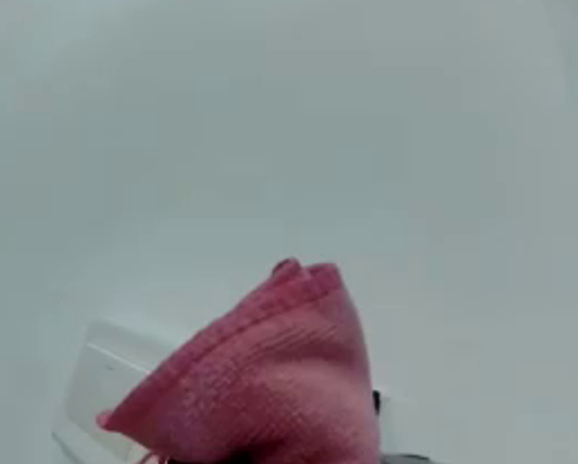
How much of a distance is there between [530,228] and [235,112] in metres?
0.202

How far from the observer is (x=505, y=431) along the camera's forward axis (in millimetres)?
80

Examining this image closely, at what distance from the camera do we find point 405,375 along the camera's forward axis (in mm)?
104

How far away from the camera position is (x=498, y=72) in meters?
0.163

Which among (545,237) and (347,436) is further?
(545,237)

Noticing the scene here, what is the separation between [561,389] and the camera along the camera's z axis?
7.8 centimetres

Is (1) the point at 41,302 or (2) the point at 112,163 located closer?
(1) the point at 41,302

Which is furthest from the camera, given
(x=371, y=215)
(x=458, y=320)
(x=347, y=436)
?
(x=371, y=215)

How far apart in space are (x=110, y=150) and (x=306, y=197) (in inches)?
8.98

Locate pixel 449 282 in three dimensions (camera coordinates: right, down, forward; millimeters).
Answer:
(60, 18, 115)

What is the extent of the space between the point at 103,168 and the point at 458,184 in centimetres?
28.4

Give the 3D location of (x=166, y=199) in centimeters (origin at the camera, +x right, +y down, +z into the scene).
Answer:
(-8.0, -2.2, 21.6)

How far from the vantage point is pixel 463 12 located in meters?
0.210

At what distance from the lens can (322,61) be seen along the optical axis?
23.4cm

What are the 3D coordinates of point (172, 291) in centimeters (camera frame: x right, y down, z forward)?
(-6.1, 3.0, 17.1)

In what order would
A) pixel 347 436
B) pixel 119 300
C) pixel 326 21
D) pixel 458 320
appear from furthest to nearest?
pixel 326 21 > pixel 119 300 > pixel 458 320 > pixel 347 436

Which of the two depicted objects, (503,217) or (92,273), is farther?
(92,273)

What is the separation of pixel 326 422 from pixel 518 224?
10.6 cm

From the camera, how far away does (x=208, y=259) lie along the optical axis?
17.2cm

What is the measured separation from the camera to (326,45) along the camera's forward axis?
245mm

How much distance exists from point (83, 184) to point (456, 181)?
30.4cm

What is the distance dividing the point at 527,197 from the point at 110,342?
0.706 feet

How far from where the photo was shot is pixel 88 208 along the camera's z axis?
0.262 meters
